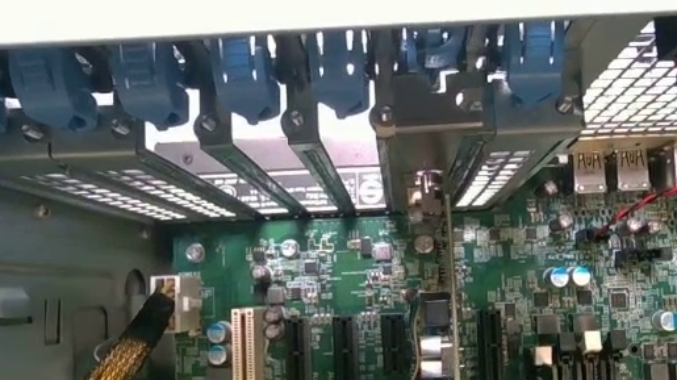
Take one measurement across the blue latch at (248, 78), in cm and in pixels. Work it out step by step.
Physical span ≈ 1.2 cm
Edge pixels: (216, 85), (272, 74)
Span in pixels = sqrt((272 - 216)^2 + (85 - 74)^2) = 57 px
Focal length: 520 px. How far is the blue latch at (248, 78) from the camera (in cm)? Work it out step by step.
Depth = focal length * physical span / span in pixels = 520 * 1.2 / 57 = 10.9 cm
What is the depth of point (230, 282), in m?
0.22
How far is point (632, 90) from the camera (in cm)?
15.0
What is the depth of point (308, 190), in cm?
18.6
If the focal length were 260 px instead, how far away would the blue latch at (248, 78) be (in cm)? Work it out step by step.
Depth = focal length * physical span / span in pixels = 260 * 1.2 / 57 = 5.5 cm
